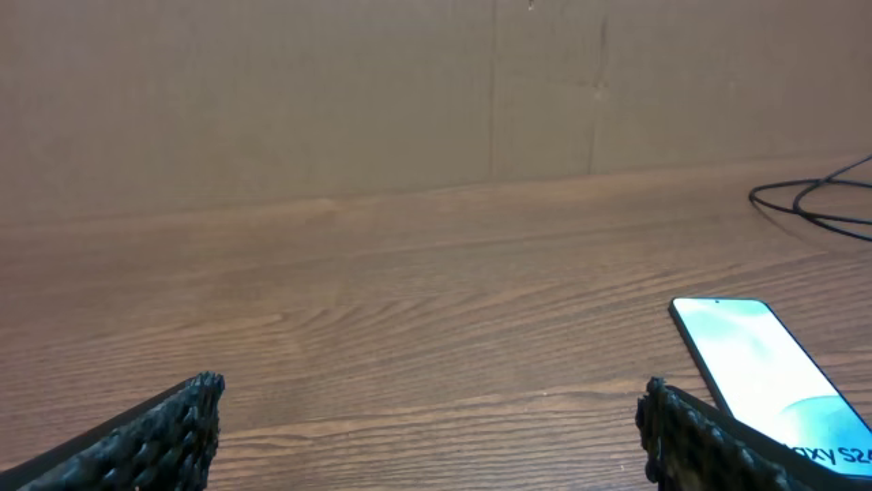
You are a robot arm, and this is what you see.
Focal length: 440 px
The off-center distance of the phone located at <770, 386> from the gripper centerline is 221 millimetres to the right.
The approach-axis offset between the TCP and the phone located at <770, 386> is 150 millimetres.
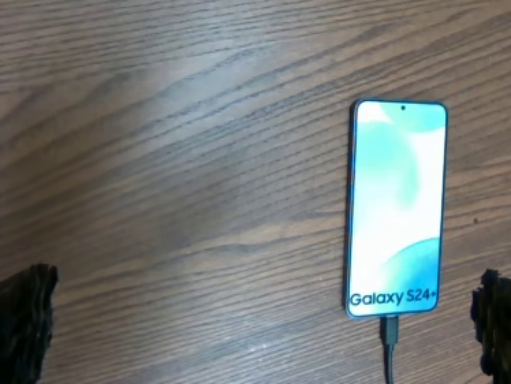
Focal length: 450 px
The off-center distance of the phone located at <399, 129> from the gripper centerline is 93 millimetres to the right.
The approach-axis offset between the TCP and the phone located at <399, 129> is 221 millimetres.
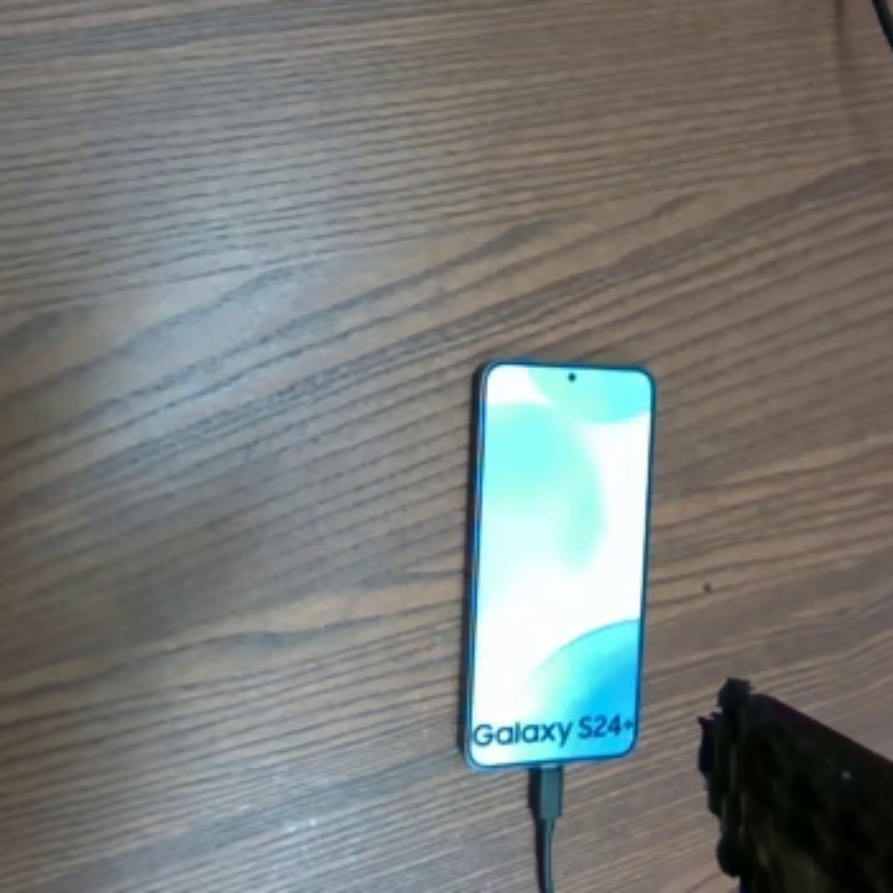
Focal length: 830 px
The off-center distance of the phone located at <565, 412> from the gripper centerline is 93 millimetres to the right.
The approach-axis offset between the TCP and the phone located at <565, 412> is 222 millimetres.
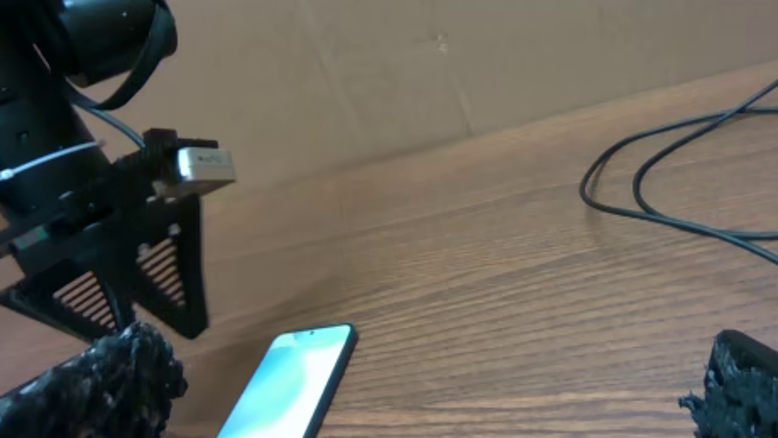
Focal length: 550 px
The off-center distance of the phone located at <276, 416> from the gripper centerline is 110 millimetres to the left.
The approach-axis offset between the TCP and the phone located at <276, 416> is 180 millimetres.
